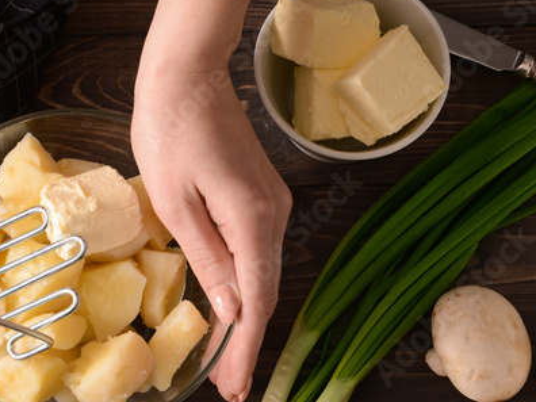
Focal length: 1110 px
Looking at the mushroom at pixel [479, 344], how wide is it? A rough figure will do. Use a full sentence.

The width of the mushroom at pixel [479, 344] is 5cm.

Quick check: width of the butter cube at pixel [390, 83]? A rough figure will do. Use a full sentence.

Width-wise, the butter cube at pixel [390, 83] comes in at 4cm.

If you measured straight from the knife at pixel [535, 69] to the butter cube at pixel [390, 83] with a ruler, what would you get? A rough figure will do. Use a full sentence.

Going straight from the knife at pixel [535, 69] to the butter cube at pixel [390, 83] covers 9cm.

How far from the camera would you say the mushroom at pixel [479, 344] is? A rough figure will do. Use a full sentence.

The mushroom at pixel [479, 344] has a depth from the camera of 53cm.

